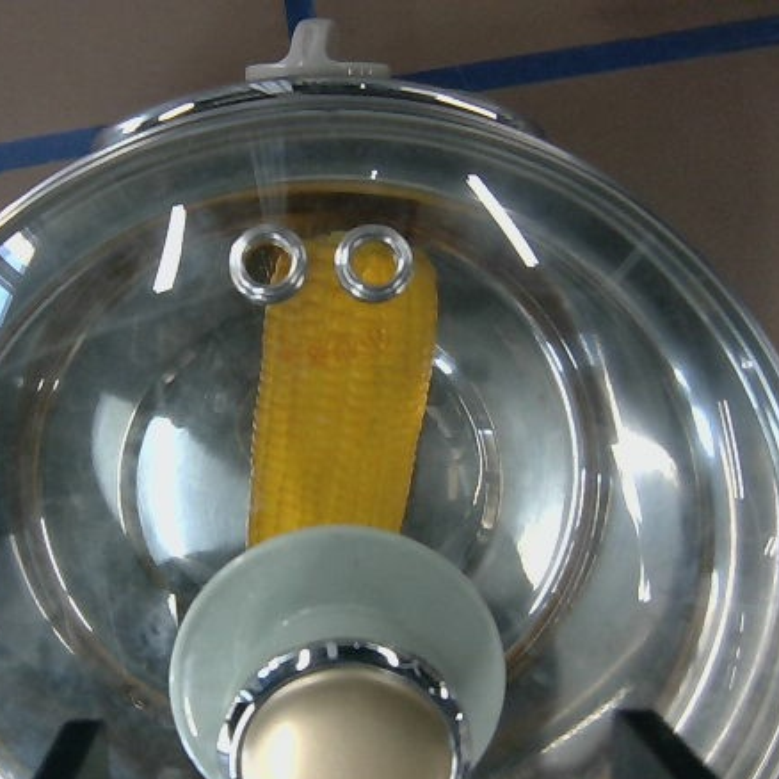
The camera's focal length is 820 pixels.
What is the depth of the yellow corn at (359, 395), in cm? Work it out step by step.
Physical size ≈ 4.9 cm
Edges: (259, 385), (425, 403)
Size in the image = √((425 - 259)² + (403 - 385)²) = 167 px
Depth = focal length × physical size / size in the image = 820 × 4.9 / 167 = 24.1 cm
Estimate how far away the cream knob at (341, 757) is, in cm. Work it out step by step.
Physical size ≈ 3.7 cm
Edges: (240, 757), (456, 757)
Size in the image = 456 - 240 = 216 px
Depth = focal length × physical size / size in the image = 820 × 3.7 / 216 = 14.0 cm
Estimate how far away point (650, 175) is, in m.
0.305
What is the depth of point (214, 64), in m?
0.293
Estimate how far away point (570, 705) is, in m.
0.257
